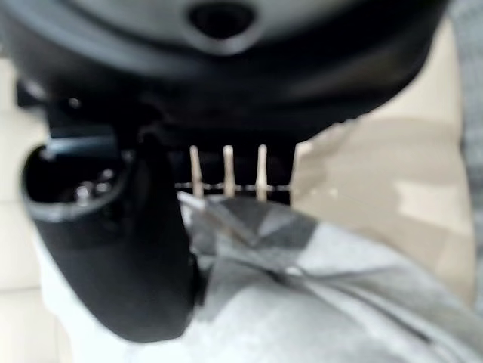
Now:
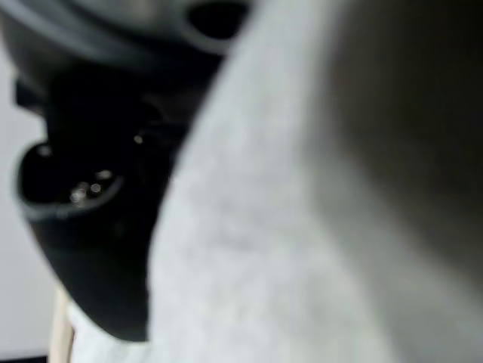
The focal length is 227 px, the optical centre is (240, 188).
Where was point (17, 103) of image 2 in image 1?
on the gripper
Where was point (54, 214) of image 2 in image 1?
on the gripper
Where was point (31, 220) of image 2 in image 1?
on the gripper
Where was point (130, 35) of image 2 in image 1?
on the gripper
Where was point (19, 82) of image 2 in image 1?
on the gripper
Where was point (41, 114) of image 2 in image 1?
on the gripper
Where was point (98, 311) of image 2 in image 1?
on the gripper
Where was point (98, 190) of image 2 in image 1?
on the gripper
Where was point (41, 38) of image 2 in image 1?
on the gripper
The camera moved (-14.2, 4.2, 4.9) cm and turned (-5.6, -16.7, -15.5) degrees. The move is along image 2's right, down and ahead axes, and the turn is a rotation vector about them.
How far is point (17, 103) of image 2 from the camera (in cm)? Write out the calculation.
Same point in image 1: it moves with the camera, so can't triangulate
Estimated depth ≈ 5.5 cm
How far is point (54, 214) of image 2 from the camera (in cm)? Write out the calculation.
Same point in image 1: it moves with the camera, so can't triangulate
Estimated depth ≈ 5.1 cm
